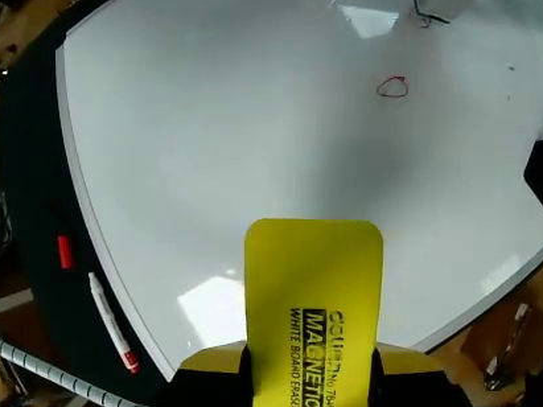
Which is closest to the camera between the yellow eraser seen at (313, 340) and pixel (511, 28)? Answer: yellow eraser seen at (313, 340)
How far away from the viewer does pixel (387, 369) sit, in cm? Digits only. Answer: 7.1
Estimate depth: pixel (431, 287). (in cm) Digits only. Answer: 24.1
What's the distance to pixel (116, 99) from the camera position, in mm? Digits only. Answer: 266
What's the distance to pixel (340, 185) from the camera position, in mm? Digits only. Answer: 249
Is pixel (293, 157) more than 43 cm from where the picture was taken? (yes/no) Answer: no
